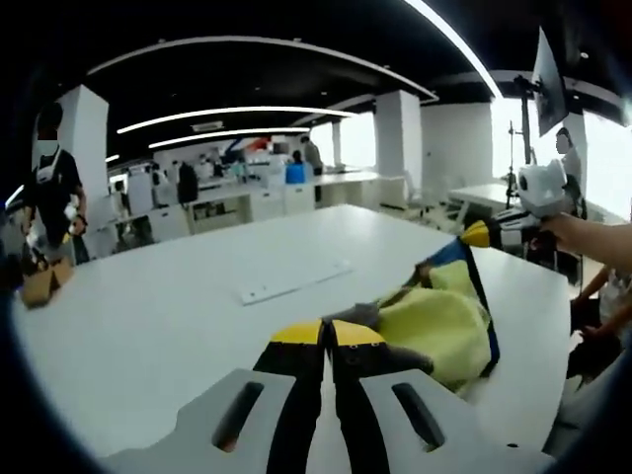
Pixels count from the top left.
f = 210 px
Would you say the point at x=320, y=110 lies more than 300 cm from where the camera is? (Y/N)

Y

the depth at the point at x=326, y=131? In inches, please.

~238.6 in

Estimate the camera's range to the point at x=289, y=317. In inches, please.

~14.1 in

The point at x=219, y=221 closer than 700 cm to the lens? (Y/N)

Y

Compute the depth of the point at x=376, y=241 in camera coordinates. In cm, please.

~68.5 cm

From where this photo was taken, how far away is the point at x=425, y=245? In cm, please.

~63.4 cm

